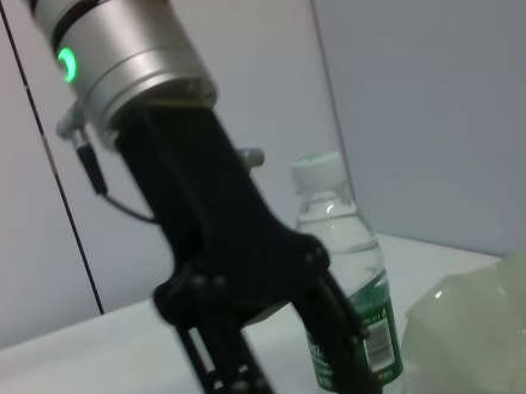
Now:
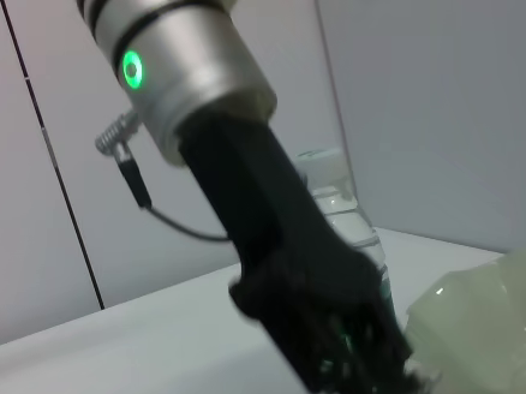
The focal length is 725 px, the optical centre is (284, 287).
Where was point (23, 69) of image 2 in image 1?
[23, 77]
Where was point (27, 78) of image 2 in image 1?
[26, 87]
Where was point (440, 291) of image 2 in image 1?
[438, 294]
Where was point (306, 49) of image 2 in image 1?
[305, 56]
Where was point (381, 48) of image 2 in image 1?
[379, 54]
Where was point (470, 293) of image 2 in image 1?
[468, 296]
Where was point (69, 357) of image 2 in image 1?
[68, 362]
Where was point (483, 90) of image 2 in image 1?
[480, 95]
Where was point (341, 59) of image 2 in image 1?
[339, 65]
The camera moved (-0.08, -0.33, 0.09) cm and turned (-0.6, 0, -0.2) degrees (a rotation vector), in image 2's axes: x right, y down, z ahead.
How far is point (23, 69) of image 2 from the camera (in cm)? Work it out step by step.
Same point in image 1: (23, 77)
Lens distortion: small
Corrected for the turn = (23, 77) rotated by (0.6, 0, 0.2) degrees = (23, 68)
Disparity in y = 68 - 69 = -1 px, too small to triangulate
Estimated depth: about 80.1 cm
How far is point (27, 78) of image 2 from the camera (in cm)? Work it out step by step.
Same point in image 1: (26, 87)
Lens distortion: small
Corrected for the turn = (26, 87) rotated by (0.6, 0, 0.2) degrees = (26, 78)
Disparity in x = 26 - 27 = -1 px, too small to triangulate
Estimated depth: about 80.5 cm
